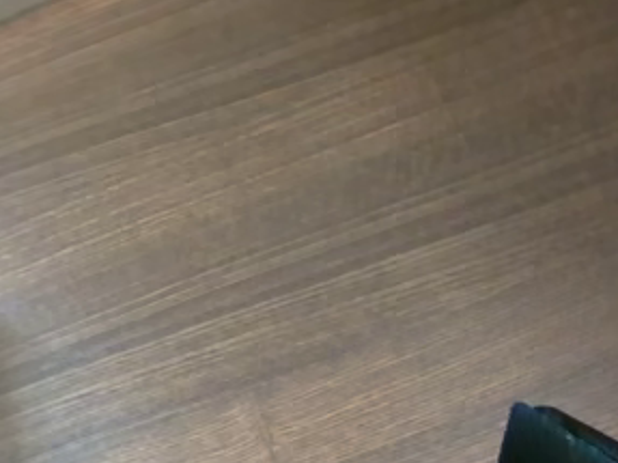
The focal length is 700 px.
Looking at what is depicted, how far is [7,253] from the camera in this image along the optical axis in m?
0.406

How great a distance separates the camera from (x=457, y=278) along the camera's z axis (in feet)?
1.333

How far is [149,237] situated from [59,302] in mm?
66

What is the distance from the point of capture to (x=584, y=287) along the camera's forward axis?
40.7cm

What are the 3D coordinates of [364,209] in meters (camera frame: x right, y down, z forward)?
(0.030, -0.013, 0.415)

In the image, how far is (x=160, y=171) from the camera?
0.418m

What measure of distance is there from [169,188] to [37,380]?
0.136m

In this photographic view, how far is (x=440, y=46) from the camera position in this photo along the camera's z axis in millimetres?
439

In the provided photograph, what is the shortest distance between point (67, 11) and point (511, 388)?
13.89 inches

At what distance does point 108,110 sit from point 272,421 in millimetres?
211

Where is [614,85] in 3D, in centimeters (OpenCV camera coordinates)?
(17.4, -8.6, 43.4)

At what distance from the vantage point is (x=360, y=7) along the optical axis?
445mm

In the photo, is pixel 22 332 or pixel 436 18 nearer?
pixel 22 332

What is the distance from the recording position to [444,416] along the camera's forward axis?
1.278ft

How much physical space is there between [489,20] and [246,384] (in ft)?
0.861

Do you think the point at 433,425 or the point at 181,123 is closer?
the point at 433,425

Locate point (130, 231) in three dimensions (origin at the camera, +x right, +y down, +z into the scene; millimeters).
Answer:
(-107, 0, 409)

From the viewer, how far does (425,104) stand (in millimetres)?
430

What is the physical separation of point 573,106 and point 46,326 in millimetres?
332

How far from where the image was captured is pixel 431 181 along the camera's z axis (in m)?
0.419
